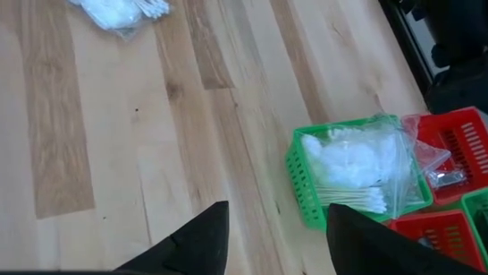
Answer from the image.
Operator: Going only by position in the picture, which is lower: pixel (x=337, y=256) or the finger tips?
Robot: pixel (x=337, y=256)
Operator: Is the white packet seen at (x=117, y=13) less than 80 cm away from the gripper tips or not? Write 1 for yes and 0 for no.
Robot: 1
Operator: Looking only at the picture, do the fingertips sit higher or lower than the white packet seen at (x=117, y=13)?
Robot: lower
